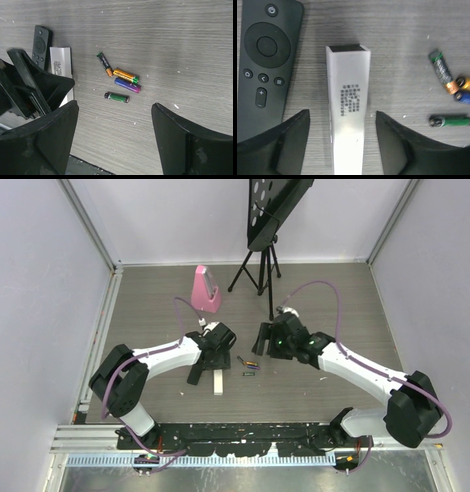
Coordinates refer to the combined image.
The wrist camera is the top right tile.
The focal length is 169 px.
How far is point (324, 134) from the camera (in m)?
0.178
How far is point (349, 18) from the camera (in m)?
0.127
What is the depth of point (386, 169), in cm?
11.3
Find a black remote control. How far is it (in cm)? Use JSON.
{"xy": [267, 66], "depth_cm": 12.7}
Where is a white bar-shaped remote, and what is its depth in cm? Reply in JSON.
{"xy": [348, 113], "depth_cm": 13.5}
